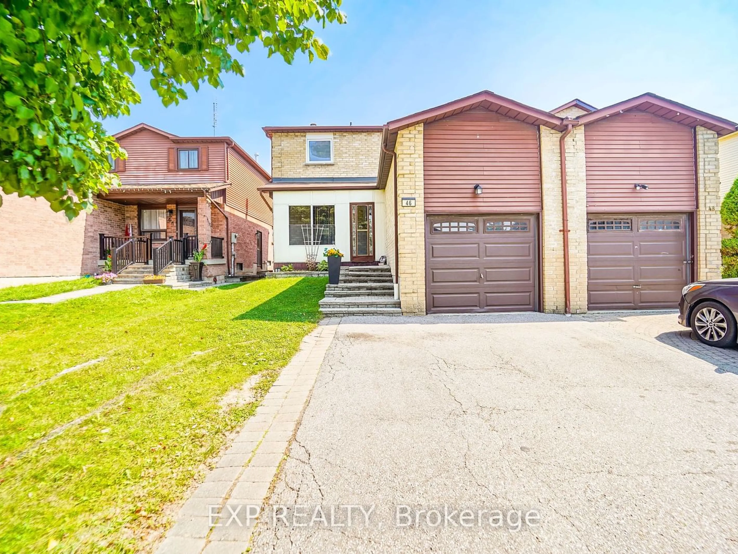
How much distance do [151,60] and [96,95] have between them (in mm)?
601

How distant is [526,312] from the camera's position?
780 cm

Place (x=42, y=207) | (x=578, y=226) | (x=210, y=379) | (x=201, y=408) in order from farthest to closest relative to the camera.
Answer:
(x=42, y=207) → (x=578, y=226) → (x=210, y=379) → (x=201, y=408)

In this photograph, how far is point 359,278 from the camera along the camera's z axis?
977cm

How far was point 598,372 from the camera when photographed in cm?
390

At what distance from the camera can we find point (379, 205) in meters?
13.2

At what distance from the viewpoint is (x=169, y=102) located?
3.08 m

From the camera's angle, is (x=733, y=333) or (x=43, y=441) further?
(x=733, y=333)

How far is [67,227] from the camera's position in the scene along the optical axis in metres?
12.3

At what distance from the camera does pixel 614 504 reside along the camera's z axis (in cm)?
184

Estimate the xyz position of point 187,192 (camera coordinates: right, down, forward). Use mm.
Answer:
(-7534, -3499, 13383)

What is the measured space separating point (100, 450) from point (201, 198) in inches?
518

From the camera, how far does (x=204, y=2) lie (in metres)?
2.21

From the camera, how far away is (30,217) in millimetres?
11031

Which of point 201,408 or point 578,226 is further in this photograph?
point 578,226

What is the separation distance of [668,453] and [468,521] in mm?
1747

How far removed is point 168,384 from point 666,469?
442 centimetres

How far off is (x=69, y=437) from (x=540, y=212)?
889 cm

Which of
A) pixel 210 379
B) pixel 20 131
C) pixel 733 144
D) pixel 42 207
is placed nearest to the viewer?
pixel 20 131

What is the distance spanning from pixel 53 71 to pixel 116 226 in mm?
15544

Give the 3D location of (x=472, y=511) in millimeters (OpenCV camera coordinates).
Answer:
(589, 1333, 1804)

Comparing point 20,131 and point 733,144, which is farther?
point 733,144

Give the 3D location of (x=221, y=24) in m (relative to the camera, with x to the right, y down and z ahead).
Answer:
(-1.20, -2.05, 2.61)
